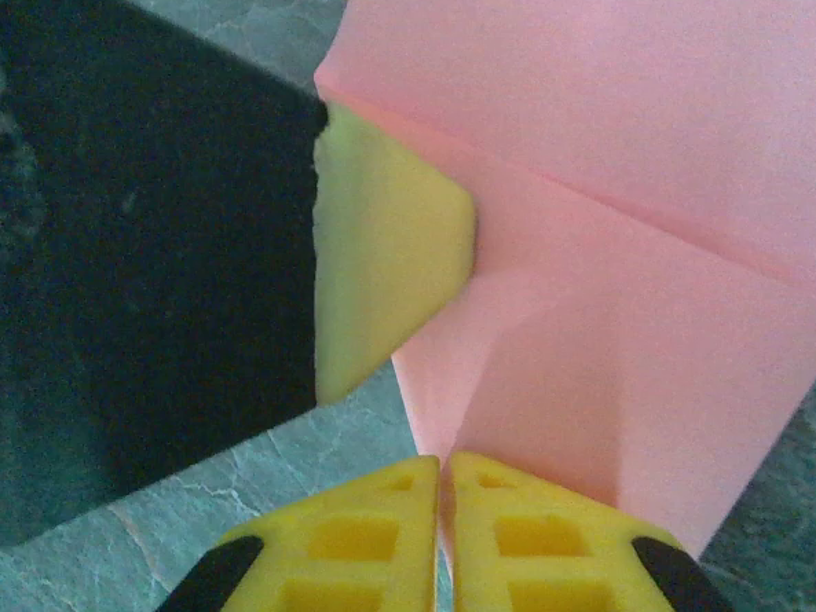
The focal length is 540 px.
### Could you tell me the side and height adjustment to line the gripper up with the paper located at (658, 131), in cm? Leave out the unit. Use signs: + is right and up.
3.0, 5.8

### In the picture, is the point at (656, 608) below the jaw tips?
yes

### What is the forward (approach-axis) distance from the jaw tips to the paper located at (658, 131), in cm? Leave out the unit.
1.0

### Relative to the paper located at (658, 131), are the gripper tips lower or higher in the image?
lower

